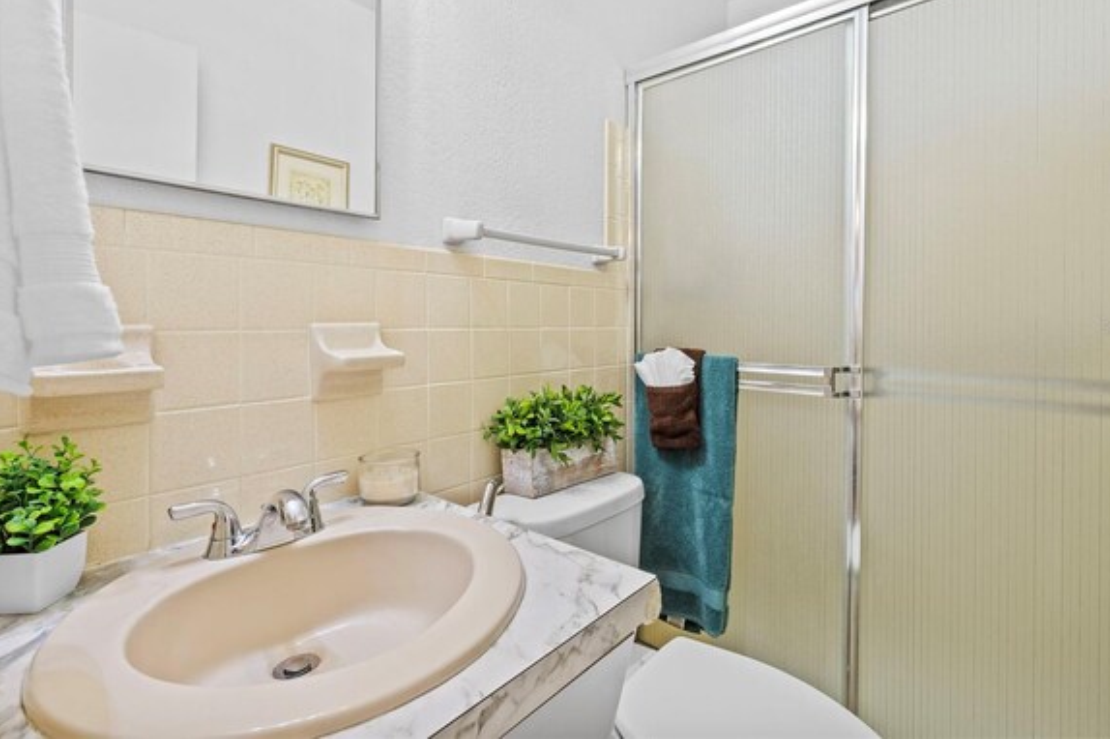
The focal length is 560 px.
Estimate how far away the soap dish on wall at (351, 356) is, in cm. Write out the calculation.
Opposite edges: (311, 360), (405, 360)
True span ≈ 15.4 cm
Span in pixels = 405 - 311 = 94 px
Depth = focal length · true span / span in pixels = 560 · 15.4 / 94 = 91.7 cm
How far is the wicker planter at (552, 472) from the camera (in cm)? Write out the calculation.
Opposite edges: (501, 475), (619, 465)
True span ≈ 23.8 cm
Span in pixels = √((619 - 501)² + (475 - 465)²) = 118 px
Depth = focal length · true span / span in pixels = 560 · 23.8 / 118 = 112.9 cm
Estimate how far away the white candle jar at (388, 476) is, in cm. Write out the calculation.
Opposite edges: (356, 477), (420, 477)
True span ≈ 10.4 cm
Span in pixels = 420 - 356 = 64 px
Depth = focal length · true span / span in pixels = 560 · 10.4 / 64 = 91.0 cm
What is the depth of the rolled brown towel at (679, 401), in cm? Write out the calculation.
Opposite edges: (682, 349), (679, 453)
True span ≈ 24.2 cm
Span in pixels = √((682 - 679)² + (453 - 349)²) = 104 px
Depth = focal length · true span / span in pixels = 560 · 24.2 / 104 = 130.3 cm
